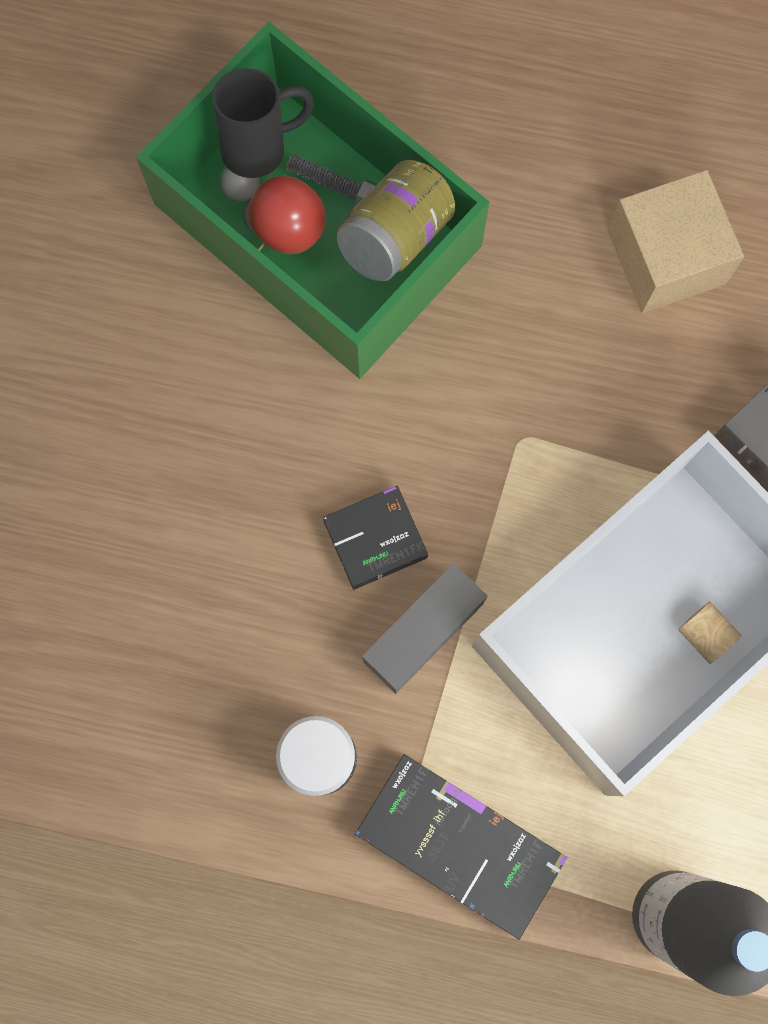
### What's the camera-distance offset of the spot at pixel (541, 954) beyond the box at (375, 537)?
~0.81 m

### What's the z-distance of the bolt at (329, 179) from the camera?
~1.54 m

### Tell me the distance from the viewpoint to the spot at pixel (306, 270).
~1.54 m

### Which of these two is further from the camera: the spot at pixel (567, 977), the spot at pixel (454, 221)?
The spot at pixel (567, 977)

